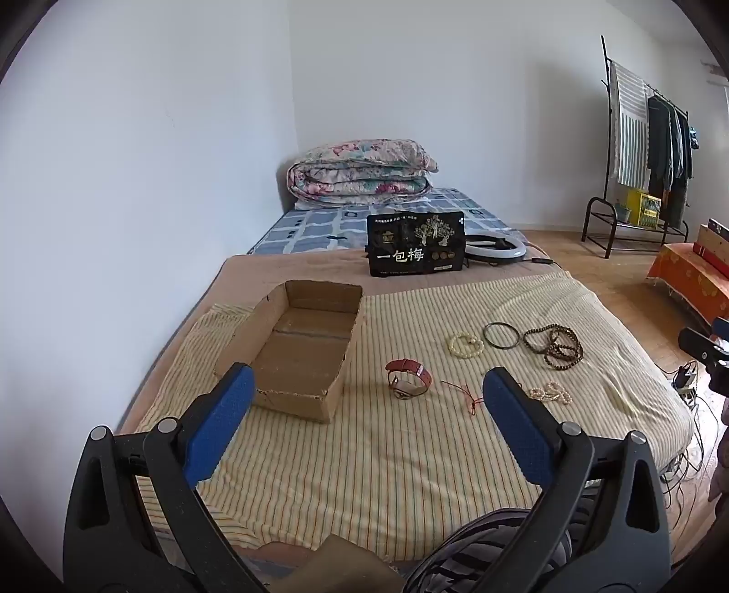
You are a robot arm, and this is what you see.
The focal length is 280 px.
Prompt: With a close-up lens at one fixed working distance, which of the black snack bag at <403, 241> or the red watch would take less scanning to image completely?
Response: The red watch

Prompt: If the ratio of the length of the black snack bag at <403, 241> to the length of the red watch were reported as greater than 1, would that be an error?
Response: No

